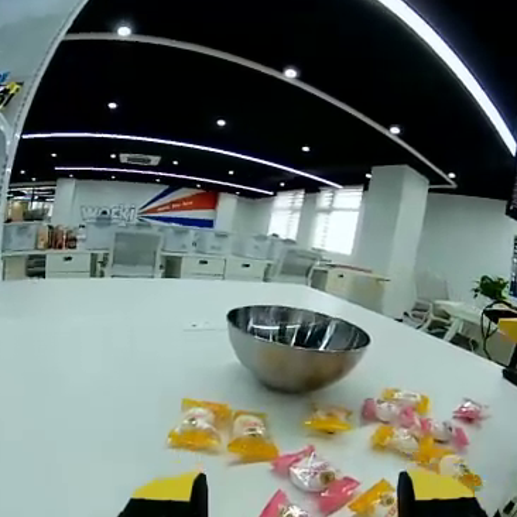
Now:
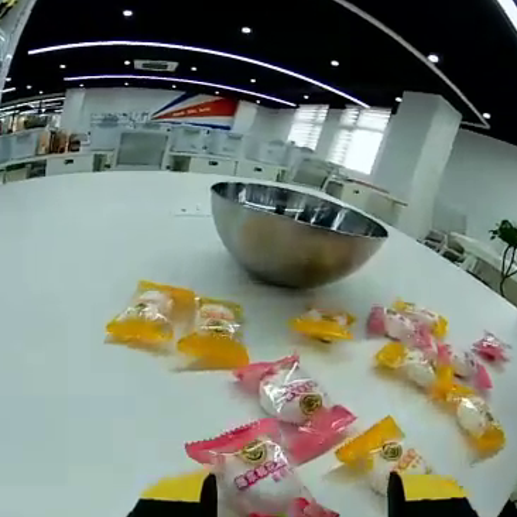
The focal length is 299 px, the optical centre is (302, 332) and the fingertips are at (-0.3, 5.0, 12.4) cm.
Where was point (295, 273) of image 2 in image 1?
[303, 384]
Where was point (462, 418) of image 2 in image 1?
[443, 473]
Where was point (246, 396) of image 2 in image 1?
[281, 478]
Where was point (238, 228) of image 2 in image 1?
[256, 355]
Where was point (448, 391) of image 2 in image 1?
[430, 455]
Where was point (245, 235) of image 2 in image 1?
[263, 361]
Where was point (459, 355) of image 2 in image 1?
[438, 425]
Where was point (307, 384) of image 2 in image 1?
[323, 465]
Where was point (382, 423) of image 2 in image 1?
[379, 483]
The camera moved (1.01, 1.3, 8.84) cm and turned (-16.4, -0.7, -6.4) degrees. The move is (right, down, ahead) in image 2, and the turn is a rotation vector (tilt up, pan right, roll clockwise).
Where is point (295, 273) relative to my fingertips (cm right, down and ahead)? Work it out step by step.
Same point in image 1: (303, 384)
Lens distortion: small
Corrected for the turn = (303, 384) rotated by (16.4, 0.7, 6.4) degrees = (306, 298)
Disparity in y = 298 - 273 = 25 px
Pixels from centre = 298 - 332 = -34 px
Depth = (focal length · move down - pixels from centre · move ahead) / disparity = (299 · 1.3 - (-34) · 8.84) / 25 = (388.7 - (-300.56)) / 25 = 689.26 / 25 = 27.6 cm
Right of the camera ≈ -0.6 cm
Down from the camera ≈ -5.6 cm
Offset = (right, down, depth) - fingertips = (-0.6, -5.6, 27.6) - (-0.3, 5.0, 12.4) = (-0.3, -10.6, 15.2) cm
Between the fingers? no
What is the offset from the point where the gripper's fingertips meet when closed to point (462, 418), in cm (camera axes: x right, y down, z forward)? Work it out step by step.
Same point in image 1: (443, 473)
Lens distortion: noticeable, but triangulation still works here
Corrected for the turn = (443, 473) rotated by (16.4, 0.7, 6.4) degrees = (424, 392)
Disparity in x = 424 - 462 = -38 px
Pixels from centre = 424 - 302 = 122 px
Depth = (focal length · move right - pixels from centre · move ahead) / disparity = (299 · 1.01 - 122 · 8.84) / (-38) = (301.99 - 1078.48) / (-38) = -776.49 / (-38) = 20.4 cm
Right of the camera ≈ 12.6 cm
Down from the camera ≈ 6.8 cm
Offset = (right, down, depth) - fingertips = (12.6, 6.8, 20.4) - (-0.3, 5.0, 12.4) = (12.9, 1.8, 8.0) cm
Between the fingers? no
